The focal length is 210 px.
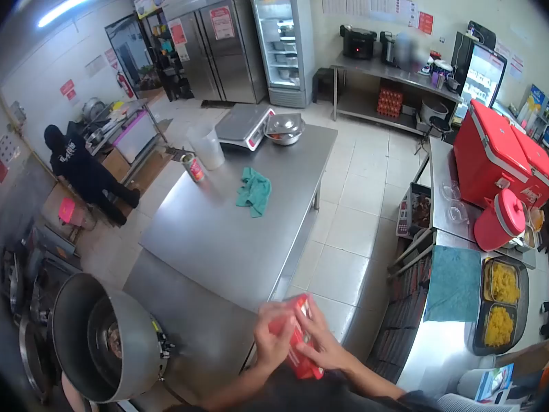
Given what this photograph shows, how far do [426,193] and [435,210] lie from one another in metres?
0.654

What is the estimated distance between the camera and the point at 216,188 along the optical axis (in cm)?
95.8

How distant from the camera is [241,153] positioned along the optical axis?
1094 mm

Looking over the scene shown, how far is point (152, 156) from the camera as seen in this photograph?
2567mm

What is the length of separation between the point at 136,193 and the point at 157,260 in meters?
1.863

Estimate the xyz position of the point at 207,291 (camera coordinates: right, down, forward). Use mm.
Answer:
(-254, 324, 728)

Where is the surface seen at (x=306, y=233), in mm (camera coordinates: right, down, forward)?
(240, 207, 1570)

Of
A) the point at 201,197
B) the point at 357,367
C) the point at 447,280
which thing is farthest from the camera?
the point at 201,197

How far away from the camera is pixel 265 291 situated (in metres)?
0.695

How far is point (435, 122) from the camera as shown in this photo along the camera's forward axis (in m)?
1.487

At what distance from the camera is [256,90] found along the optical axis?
2468 millimetres

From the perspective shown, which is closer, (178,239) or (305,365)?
(305,365)

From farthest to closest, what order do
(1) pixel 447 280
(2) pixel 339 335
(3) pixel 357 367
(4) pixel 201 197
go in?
(2) pixel 339 335 → (4) pixel 201 197 → (1) pixel 447 280 → (3) pixel 357 367

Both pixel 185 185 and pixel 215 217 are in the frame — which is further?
pixel 185 185

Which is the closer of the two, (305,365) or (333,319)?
(305,365)

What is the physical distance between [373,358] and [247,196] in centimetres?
112.3

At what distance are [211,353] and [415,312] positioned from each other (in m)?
0.862

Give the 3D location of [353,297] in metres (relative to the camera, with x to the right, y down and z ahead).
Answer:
(0.579, 0.677, 1.372)

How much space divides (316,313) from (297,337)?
0.236 feet

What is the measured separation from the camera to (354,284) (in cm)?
142.3

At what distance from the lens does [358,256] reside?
59.88 inches

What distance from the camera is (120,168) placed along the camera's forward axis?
2127 mm

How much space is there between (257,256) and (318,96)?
2.690m
